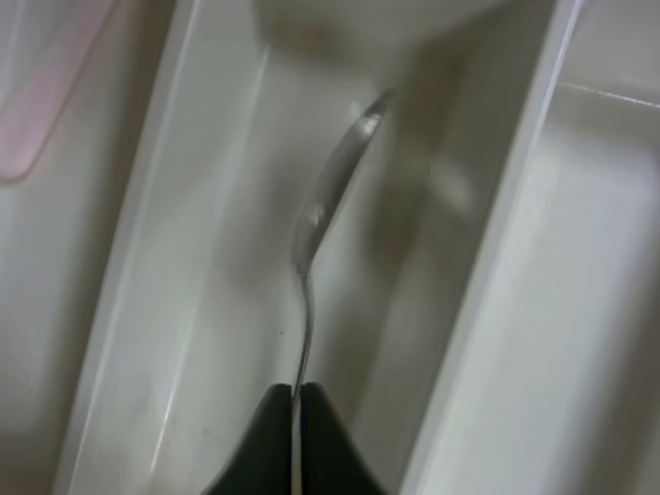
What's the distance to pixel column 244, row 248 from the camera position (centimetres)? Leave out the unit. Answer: 17.8
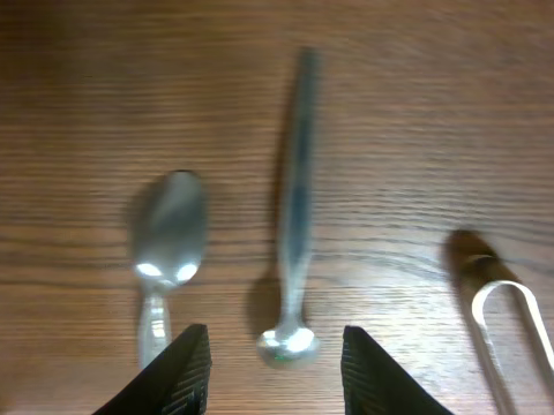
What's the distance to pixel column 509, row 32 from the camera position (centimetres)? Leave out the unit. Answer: 12.6
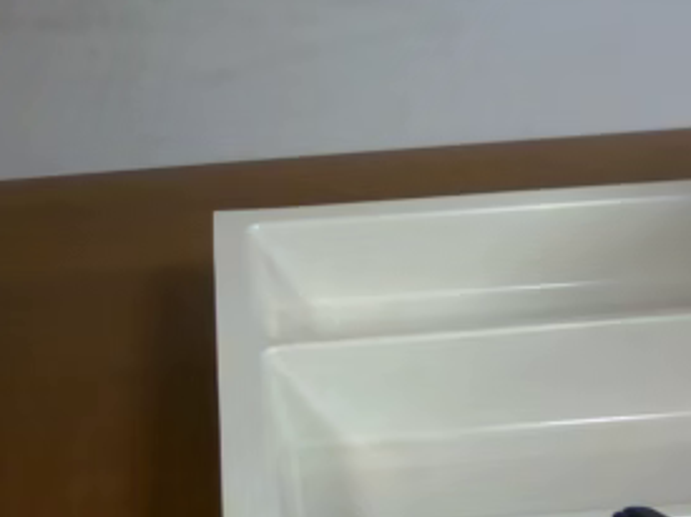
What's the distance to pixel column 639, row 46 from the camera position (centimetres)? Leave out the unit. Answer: 64.0
